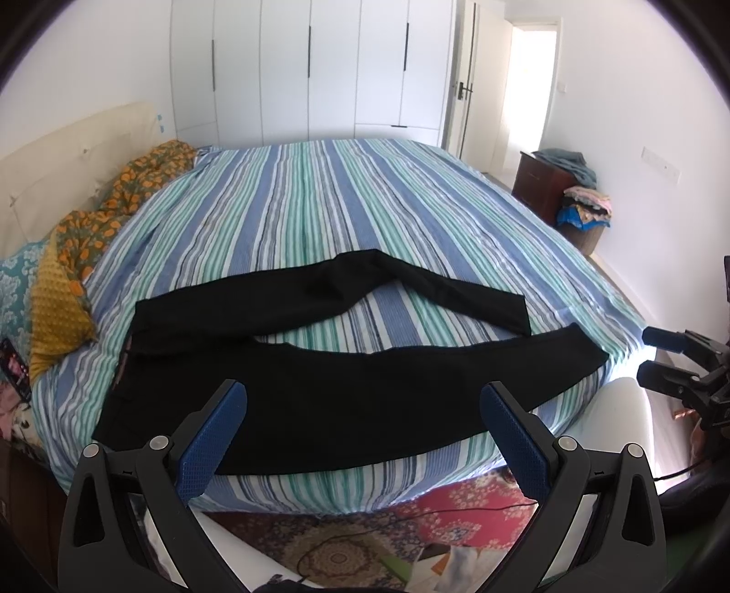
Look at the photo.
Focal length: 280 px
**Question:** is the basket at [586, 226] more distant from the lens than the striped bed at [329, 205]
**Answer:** yes

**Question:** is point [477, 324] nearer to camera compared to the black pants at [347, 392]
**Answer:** no

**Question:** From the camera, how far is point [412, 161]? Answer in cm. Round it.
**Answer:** ~126 centimetres

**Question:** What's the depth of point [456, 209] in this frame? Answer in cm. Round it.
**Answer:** ~87 centimetres

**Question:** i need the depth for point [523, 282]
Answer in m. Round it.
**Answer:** ~0.63 metres

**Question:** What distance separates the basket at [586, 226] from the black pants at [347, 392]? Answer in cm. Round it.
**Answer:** ~195 centimetres

